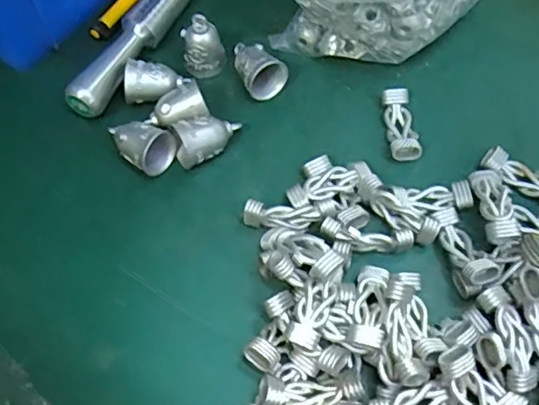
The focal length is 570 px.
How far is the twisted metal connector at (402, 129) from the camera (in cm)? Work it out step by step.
Edges: (390, 88), (408, 161)
True size ≈ 4.2 cm
Apparent size = √((408 − 390)² + (161 − 88)²) = 75 px
Distance from the camera = focal length × true size ÷ apparent size = 570 × 4.2 ÷ 75 = 31.9 cm
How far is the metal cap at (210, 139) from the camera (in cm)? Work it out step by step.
Edges: (169, 127), (242, 126)
True size ≈ 3.9 cm
Apparent size = √((242 − 169)² + (127 − 126)²) = 73 px
Distance from the camera = focal length × true size ÷ apparent size = 570 × 3.9 ÷ 73 = 30.5 cm
